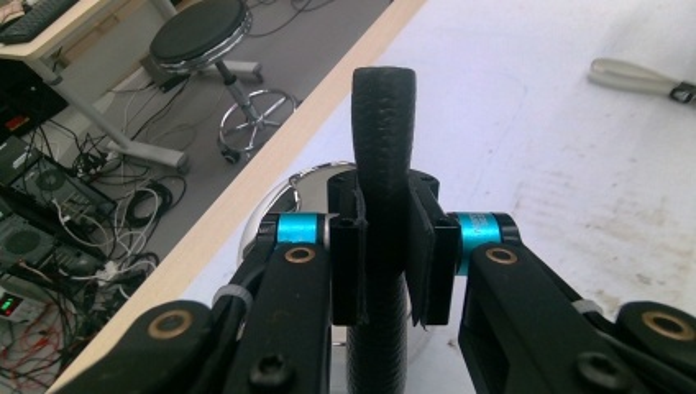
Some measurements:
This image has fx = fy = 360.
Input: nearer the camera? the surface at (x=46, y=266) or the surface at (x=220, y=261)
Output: The surface at (x=220, y=261)
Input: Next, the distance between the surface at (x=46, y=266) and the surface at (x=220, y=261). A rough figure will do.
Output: Around 47 inches
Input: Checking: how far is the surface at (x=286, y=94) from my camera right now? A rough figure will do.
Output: Around 58 inches
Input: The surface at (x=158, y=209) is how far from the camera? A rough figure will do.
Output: Around 55 inches
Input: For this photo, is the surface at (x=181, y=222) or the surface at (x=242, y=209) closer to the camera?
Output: The surface at (x=242, y=209)
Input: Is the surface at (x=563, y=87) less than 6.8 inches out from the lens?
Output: No
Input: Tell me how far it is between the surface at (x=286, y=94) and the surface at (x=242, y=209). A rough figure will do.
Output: Around 46 inches
